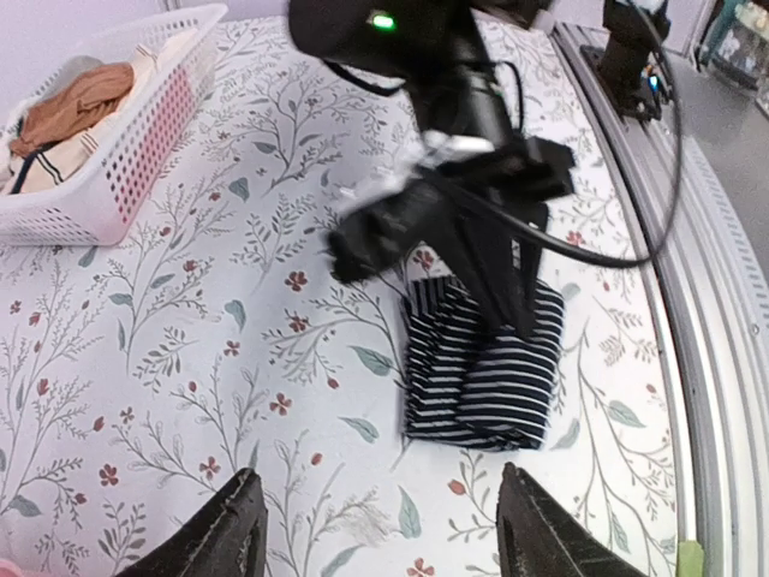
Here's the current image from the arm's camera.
Q: The floral table cover at (177, 357) should sit in the middle of the final image. Adding canvas is not allowed, only trimming: which side, right or left?
A: right
Q: A stop to keep the dark striped underwear roll at (478, 393) from being dragged toward the gripper should go on which side of the dark striped underwear roll at (478, 393), left or right, in the camera's view?
A: left
